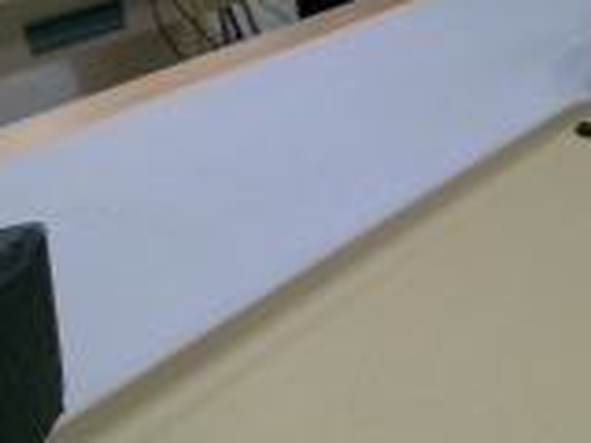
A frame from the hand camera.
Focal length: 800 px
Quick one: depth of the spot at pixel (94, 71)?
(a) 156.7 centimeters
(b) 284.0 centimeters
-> a
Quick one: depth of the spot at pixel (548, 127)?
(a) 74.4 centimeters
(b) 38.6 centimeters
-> b
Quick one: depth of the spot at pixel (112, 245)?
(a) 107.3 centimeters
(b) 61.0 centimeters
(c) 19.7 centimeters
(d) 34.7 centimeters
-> d
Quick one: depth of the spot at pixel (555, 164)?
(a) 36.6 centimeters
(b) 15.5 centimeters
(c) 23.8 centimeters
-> a
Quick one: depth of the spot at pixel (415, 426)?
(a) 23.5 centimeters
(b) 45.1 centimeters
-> a
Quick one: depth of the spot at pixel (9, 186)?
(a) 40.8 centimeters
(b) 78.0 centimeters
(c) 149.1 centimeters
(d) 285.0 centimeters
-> a
